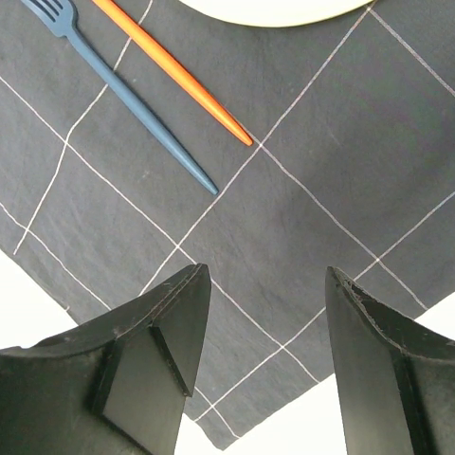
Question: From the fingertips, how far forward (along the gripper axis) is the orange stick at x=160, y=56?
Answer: Approx. 12.6 centimetres.

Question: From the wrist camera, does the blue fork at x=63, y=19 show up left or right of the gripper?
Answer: Hmm, left.

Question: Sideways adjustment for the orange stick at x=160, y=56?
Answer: Approximately 6.3 centimetres left.

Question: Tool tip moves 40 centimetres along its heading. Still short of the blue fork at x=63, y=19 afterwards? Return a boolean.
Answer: False

